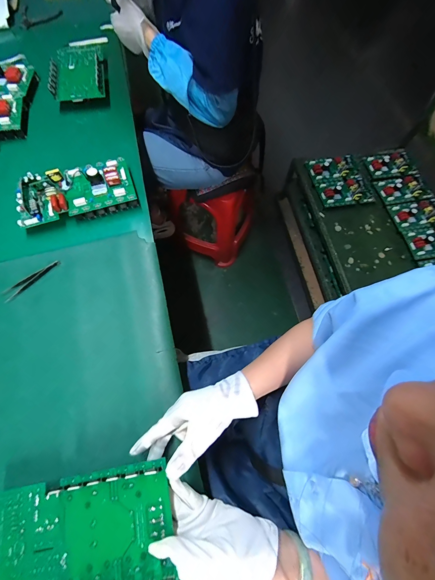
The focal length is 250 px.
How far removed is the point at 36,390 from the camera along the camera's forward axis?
15.42 inches

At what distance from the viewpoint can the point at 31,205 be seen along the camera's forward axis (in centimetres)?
49.0

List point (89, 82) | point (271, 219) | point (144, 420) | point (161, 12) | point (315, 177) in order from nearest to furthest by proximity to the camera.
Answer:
point (144, 420)
point (161, 12)
point (89, 82)
point (315, 177)
point (271, 219)

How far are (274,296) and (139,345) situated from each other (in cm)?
87.2

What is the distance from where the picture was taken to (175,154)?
2.432 ft

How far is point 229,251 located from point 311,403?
0.922 meters

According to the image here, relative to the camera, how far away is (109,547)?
29.5cm

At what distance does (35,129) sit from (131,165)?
11.05 inches

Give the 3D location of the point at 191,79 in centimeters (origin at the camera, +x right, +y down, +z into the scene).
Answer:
(-5.7, -46.4, 55.6)

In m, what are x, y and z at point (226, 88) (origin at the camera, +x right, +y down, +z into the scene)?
(0.021, -0.447, 0.560)

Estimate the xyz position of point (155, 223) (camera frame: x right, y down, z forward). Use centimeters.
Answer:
(-26.1, -27.9, 105.5)

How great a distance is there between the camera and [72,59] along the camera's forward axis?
0.669 meters

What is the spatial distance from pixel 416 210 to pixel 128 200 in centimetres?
108.5

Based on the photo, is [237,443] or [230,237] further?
[230,237]

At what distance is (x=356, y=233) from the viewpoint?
98.5 centimetres

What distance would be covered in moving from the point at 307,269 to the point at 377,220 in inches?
12.82

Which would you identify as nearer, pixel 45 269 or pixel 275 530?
pixel 275 530

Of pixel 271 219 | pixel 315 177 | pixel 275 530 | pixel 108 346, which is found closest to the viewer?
pixel 275 530

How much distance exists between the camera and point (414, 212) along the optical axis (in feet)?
3.255

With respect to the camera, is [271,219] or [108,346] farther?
[271,219]

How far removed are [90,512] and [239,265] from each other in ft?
3.454

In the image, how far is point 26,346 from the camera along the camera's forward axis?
0.419 m

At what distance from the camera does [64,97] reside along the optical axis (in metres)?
0.633
